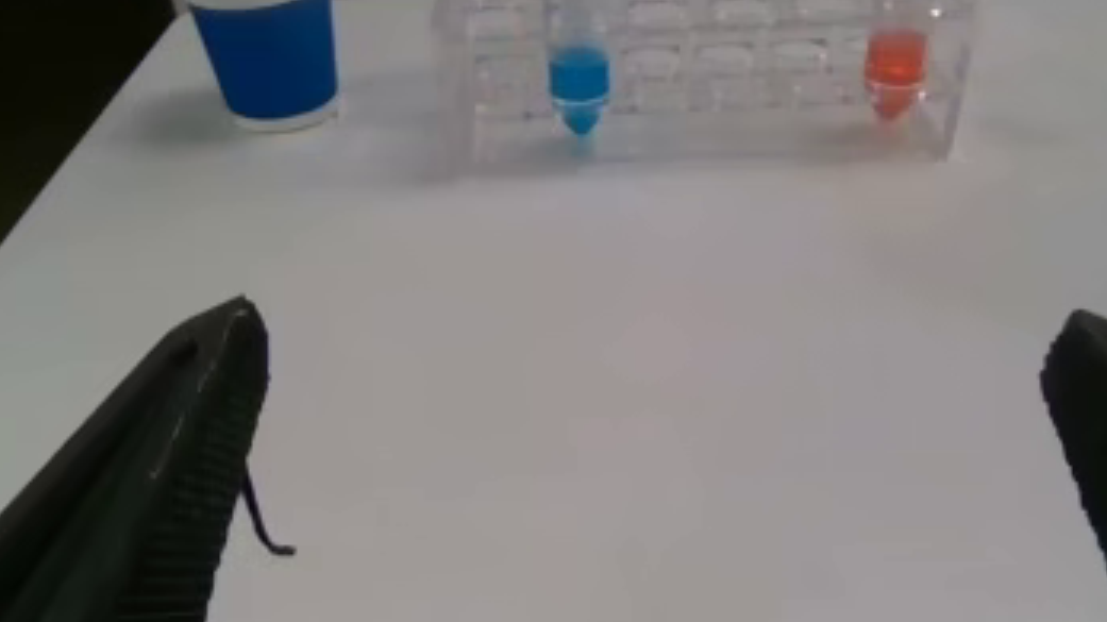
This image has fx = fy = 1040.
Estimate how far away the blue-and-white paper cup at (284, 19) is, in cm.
49.2
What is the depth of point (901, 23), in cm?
46.1
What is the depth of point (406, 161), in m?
0.51
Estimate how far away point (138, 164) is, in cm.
51.9
